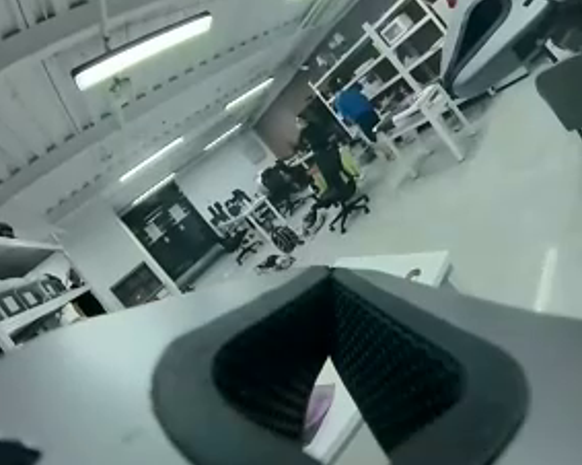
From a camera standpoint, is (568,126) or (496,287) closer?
(568,126)

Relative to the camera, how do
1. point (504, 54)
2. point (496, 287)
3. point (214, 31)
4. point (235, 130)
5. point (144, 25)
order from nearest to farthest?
point (504, 54)
point (496, 287)
point (144, 25)
point (214, 31)
point (235, 130)

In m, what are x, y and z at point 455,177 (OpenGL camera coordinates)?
(1.638, 0.465, -2.828)

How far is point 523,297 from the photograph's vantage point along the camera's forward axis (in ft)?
4.664

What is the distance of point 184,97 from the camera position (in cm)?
426.1

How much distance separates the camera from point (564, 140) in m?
1.792

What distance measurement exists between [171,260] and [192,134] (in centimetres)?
217.7

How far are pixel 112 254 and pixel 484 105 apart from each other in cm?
649.3

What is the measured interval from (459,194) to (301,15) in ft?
12.529

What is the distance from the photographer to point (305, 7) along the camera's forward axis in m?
3.964

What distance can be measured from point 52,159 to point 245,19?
2.893m

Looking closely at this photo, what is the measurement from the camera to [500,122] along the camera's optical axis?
2.784 metres

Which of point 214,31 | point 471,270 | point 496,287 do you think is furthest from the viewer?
point 214,31

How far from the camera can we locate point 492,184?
226.3 centimetres

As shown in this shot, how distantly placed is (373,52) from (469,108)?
5.686ft

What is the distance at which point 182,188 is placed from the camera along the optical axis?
17.334 ft

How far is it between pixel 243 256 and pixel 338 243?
2391 millimetres

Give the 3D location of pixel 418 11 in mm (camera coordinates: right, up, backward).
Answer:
(1868, 3112, -3444)

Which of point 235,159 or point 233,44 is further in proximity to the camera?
point 235,159

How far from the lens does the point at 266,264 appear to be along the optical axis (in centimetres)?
475.6

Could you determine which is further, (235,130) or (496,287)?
(235,130)

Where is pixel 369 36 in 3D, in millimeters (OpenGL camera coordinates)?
(1209, 2997, -4017)

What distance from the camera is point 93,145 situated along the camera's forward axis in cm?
326.2
